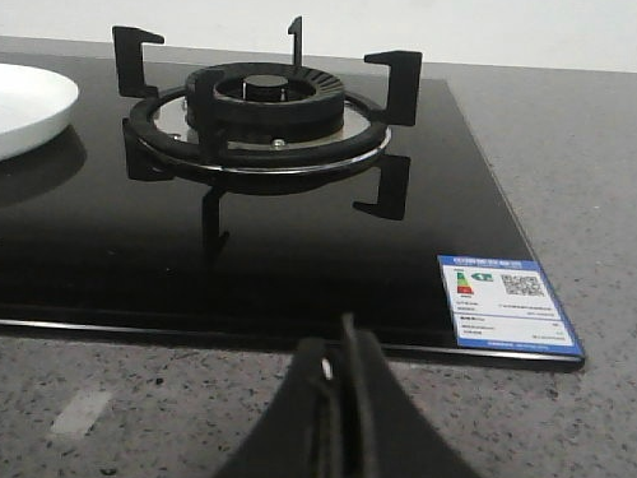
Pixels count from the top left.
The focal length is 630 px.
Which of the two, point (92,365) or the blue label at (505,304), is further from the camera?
The blue label at (505,304)
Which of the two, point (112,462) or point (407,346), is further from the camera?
Point (407,346)
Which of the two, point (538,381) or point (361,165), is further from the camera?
Point (361,165)
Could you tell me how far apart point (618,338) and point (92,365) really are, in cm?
Approx. 20.5 cm
